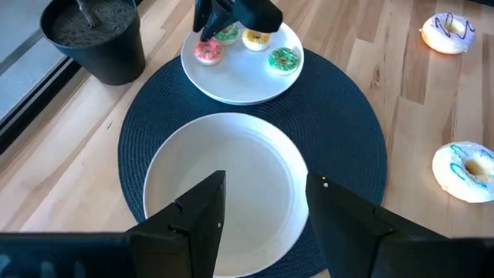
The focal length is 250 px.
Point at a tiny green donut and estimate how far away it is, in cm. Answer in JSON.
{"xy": [283, 57], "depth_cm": 40.2}
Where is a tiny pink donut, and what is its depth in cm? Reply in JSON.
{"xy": [208, 50], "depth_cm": 40.3}
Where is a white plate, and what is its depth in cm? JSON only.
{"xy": [230, 142], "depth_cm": 34.7}
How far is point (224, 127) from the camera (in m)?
0.34
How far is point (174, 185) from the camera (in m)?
0.31
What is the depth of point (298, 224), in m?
0.28
